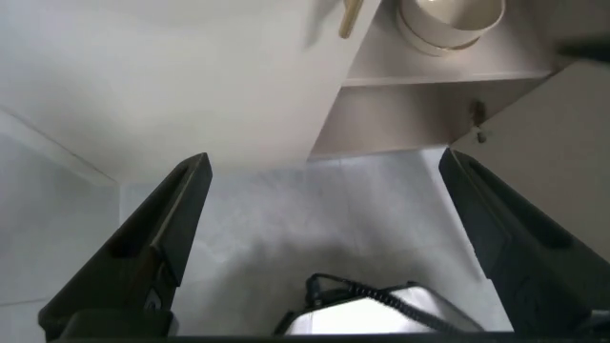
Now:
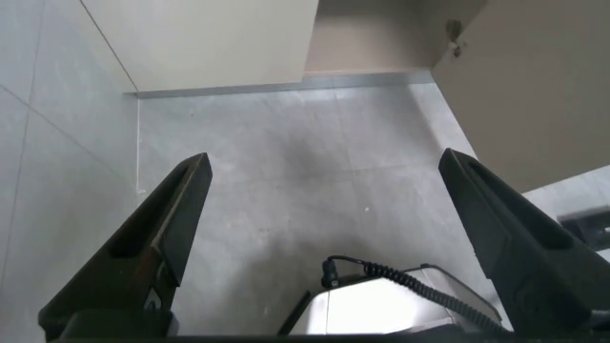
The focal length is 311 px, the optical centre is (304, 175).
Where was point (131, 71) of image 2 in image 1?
[105, 177]
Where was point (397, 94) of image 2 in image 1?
[409, 163]
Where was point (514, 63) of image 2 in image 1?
[553, 172]
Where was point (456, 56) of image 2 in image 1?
[479, 142]
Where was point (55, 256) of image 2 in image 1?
out of view
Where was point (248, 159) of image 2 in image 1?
[244, 250]
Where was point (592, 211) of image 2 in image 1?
out of view
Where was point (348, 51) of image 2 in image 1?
[357, 128]
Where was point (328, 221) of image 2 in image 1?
hidden
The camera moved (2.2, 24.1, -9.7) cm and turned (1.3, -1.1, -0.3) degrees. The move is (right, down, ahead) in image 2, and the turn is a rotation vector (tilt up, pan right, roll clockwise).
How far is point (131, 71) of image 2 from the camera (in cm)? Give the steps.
Match in image 1: (105, 177)
Lens distortion: small
With the camera's turn undone = (105, 177) rotated by (-1.3, 1.1, 0.3) degrees = (113, 183)
Disparity in y = 183 - 71 = 112 px
Pixels from centre = 183 - 175 = 8 px
Depth = (focal length * move down - pixels from centre * move ahead) / disparity = (311 * 24.1 - 8 * (-9.7)) / 112 = (7495.1 - (-77.6)) / 112 = 7572.7 / 112 = 67.6 cm
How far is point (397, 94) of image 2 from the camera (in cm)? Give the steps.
Match in image 1: (409, 163)
Lens distortion: small
With the camera's turn undone = (409, 163) rotated by (-1.3, 1.1, 0.3) degrees = (416, 171)
Disparity in y = 171 - 94 = 77 px
Pixels from centre = 171 - 175 = -4 px
Depth = (focal length * move down - pixels from centre * move ahead) / disparity = (311 * 24.1 - (-4) * (-9.7)) / 77 = (7495.1 - 38.8) / 77 = 7456.3 / 77 = 96.8 cm
